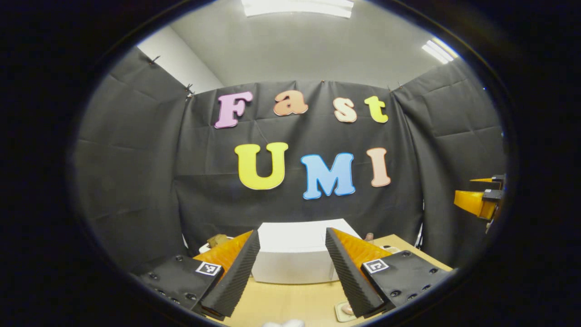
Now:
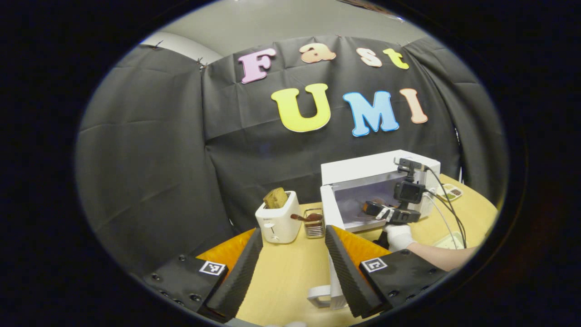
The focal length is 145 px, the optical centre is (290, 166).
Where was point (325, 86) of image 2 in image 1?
[285, 146]
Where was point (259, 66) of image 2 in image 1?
[234, 111]
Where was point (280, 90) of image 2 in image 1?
[243, 144]
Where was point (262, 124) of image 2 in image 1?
[222, 175]
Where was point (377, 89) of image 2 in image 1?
[341, 150]
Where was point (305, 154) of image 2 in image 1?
[256, 208]
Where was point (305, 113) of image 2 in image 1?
[261, 172]
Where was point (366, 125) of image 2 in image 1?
[318, 189]
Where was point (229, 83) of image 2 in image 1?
[204, 124]
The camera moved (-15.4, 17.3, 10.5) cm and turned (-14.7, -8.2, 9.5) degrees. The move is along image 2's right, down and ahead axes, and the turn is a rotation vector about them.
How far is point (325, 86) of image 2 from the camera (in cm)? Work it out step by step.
Match in image 1: (285, 146)
Lens distortion: too large to triangulate
Depth by eye ≈ 77.0 cm
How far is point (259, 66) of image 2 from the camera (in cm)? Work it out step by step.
Match in image 1: (234, 111)
Lens distortion: too large to triangulate
Depth by eye ≈ 77.5 cm
